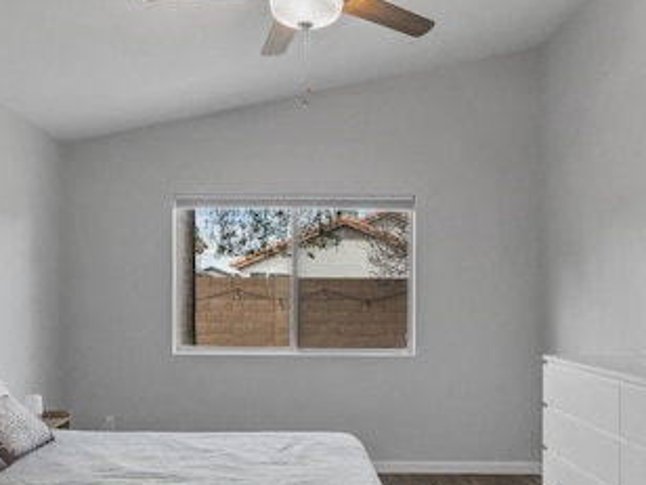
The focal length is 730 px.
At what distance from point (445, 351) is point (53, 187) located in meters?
2.97

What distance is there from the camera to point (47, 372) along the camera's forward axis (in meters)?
4.80

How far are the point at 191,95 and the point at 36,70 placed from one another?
1131 millimetres

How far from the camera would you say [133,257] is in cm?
517

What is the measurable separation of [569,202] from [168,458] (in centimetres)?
303

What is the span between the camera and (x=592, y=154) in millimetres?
4391

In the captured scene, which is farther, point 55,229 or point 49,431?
point 55,229

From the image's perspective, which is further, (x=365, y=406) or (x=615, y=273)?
(x=365, y=406)

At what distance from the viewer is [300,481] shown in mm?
2658

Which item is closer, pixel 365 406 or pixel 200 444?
pixel 200 444

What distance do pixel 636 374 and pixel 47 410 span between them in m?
3.57

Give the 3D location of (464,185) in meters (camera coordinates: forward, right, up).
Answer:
(5.25, 0.99, 0.39)

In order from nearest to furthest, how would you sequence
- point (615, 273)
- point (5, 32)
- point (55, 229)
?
point (5, 32), point (615, 273), point (55, 229)

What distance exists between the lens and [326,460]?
2962 mm

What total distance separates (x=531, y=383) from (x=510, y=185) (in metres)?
1.41

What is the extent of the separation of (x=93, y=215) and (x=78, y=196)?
17 cm

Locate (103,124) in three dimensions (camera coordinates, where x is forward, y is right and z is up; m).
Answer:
(4.94, -1.49, 0.78)

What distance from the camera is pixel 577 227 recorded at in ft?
15.0

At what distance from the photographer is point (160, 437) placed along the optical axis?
343cm

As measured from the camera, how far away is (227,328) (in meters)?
5.28

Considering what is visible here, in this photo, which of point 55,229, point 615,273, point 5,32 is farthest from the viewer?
point 55,229

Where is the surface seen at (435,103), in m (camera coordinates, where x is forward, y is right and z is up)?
(5.28, 0.78, 0.96)

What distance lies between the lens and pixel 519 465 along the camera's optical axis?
5092 millimetres
